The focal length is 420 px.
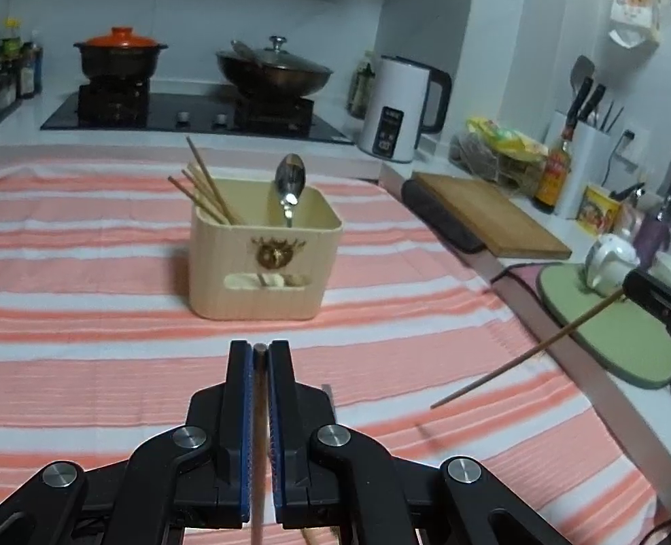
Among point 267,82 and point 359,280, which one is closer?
point 359,280

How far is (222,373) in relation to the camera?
40.5cm

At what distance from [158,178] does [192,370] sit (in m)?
0.482

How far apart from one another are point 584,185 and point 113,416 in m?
1.112

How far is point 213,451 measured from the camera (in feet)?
0.236

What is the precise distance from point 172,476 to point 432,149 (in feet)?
3.863

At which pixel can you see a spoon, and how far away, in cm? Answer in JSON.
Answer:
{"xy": [290, 185], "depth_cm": 52.2}

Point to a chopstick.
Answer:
(255, 504)

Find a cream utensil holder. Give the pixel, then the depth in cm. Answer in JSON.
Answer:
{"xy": [264, 259], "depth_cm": 44.3}

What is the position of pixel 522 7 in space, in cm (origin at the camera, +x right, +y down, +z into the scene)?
(58.9, -74.0, 96.2)

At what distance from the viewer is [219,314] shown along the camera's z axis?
46.6 centimetres

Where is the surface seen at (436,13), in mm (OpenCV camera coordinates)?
(335, -748, 1050)

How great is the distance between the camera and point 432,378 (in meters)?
0.479

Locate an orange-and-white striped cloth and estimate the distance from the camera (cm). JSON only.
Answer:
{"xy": [41, 312], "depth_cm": 38.7}

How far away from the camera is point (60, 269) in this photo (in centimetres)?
45.7

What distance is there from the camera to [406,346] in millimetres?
518

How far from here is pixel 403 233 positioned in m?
0.770

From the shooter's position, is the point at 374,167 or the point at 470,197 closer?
the point at 470,197

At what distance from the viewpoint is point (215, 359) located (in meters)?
0.419

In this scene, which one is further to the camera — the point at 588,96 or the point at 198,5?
the point at 198,5

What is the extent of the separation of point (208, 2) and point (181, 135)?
2.036ft
